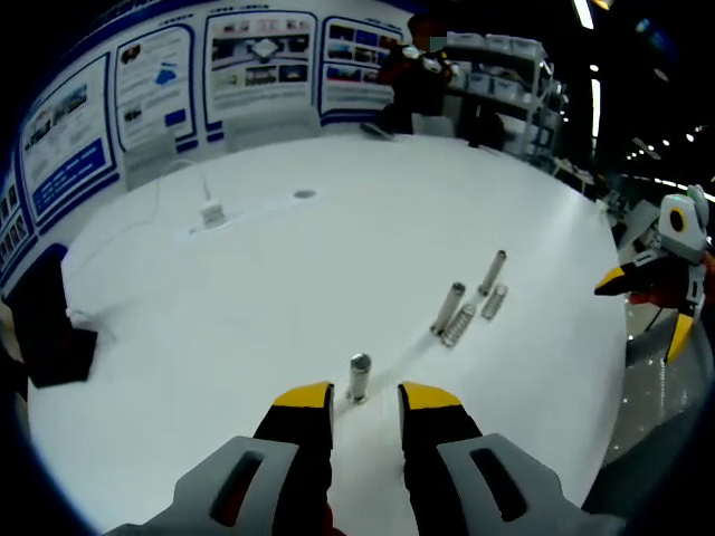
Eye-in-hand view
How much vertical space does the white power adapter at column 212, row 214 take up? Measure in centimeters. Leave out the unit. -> 4.1
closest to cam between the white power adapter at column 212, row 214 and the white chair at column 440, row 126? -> white power adapter
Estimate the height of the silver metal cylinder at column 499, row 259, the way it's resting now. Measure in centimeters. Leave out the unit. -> 5.5
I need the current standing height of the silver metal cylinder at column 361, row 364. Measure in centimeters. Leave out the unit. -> 5.7
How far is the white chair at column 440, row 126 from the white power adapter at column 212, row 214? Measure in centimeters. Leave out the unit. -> 147.5
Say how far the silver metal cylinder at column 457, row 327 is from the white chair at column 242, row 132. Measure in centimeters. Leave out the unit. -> 95.6
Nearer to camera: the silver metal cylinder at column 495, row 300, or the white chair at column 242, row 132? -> silver metal cylinder
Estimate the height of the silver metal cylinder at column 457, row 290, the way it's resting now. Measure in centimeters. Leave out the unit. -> 5.6
